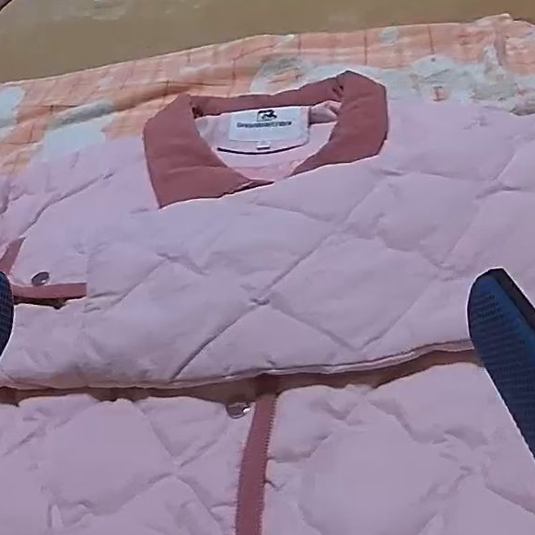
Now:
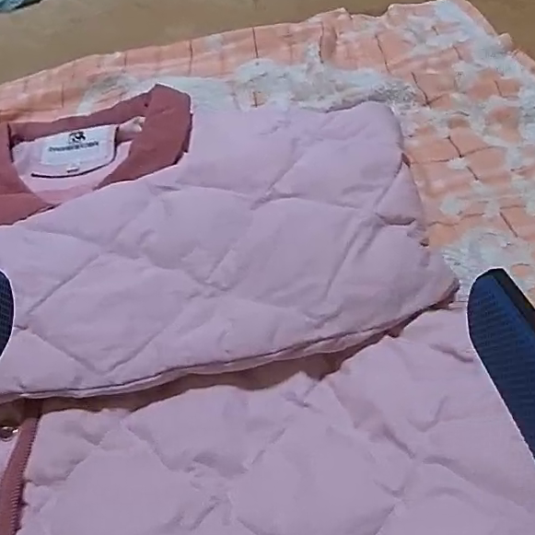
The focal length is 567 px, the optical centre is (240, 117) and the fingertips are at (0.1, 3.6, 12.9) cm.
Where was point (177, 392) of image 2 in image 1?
[420, 368]
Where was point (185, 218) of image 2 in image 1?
[416, 203]
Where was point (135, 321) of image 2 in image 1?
[384, 300]
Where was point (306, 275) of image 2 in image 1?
out of view
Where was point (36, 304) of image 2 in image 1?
[276, 278]
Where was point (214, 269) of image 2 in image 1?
[448, 253]
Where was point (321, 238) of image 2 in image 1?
out of view
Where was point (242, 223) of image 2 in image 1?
[471, 211]
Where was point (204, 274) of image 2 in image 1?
[440, 258]
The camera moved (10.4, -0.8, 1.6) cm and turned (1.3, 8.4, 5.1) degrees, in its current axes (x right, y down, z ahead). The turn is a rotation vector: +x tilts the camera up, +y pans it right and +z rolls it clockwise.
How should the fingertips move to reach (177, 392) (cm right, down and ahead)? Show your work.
Same point in image 1: (420, 368)
Lens distortion: too large to triangulate
Depth by eye ≈ 27.9 cm
Right of the camera ≈ -3.4 cm
Down from the camera ≈ 14.8 cm
From the fingertips = (right, down, depth) − fingertips = (-3.4, 14.8, 27.9) − (0.1, 3.6, 12.9) = (-3.5, 11.2, 15.0) cm
Would the fingertips close on that exact spot? no
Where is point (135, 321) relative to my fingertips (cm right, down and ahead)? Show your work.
Same point in image 1: (384, 300)
Lens distortion: too large to triangulate
Depth by eye ≈ 29.0 cm
Right of the camera ≈ -5.7 cm
Down from the camera ≈ 11.1 cm
From the fingertips = (right, down, depth) − fingertips = (-5.7, 11.1, 29.0) − (0.1, 3.6, 12.9) = (-5.8, 7.5, 16.1) cm
Would the fingertips close on that exact spot? no
